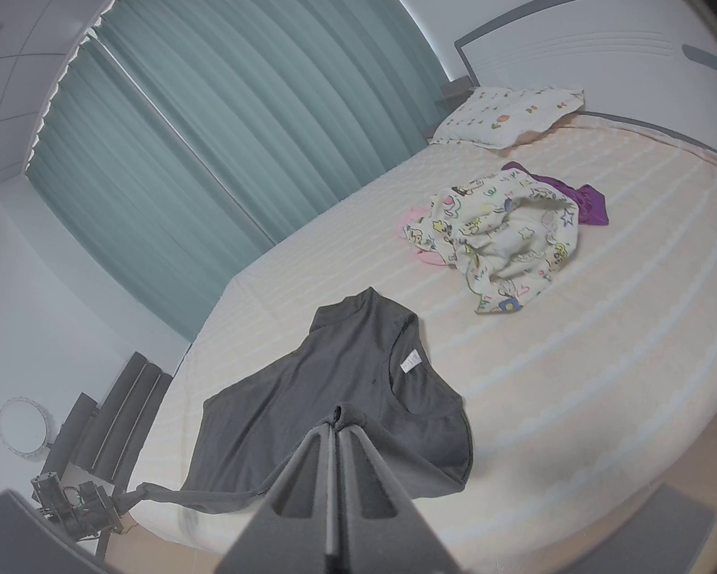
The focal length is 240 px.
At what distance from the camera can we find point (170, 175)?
1342 millimetres

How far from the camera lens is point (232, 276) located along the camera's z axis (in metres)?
1.881

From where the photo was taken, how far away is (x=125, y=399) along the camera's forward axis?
1305 millimetres

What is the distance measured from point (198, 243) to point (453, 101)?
2.130 metres

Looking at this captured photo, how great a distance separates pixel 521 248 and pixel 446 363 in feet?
0.657

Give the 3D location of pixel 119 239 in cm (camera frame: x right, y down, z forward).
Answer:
(-211.6, -47.8, 146.7)

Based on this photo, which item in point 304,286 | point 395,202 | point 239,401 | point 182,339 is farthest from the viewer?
point 182,339

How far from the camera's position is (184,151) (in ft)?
4.188

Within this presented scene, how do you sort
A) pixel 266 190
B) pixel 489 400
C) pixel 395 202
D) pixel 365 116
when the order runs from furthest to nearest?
1. pixel 266 190
2. pixel 365 116
3. pixel 395 202
4. pixel 489 400

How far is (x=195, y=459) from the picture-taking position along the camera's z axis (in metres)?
0.389

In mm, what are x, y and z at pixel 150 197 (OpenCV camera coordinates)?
(-1609, -747, 1382)

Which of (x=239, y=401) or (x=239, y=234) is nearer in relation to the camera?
(x=239, y=401)

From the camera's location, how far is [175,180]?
53.96 inches

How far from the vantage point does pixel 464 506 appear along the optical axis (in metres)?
0.174

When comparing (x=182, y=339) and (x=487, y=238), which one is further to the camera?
(x=182, y=339)

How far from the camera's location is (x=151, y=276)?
174.7 centimetres

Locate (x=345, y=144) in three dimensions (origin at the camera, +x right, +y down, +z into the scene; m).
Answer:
(-0.067, -0.953, 1.458)

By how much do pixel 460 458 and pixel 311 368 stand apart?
0.305 meters

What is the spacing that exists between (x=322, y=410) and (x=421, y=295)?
10.73 inches

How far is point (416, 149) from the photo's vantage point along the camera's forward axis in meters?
1.549

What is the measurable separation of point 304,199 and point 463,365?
1.591 meters

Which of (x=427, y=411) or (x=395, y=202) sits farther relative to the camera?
(x=395, y=202)

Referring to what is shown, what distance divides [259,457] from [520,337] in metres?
0.458
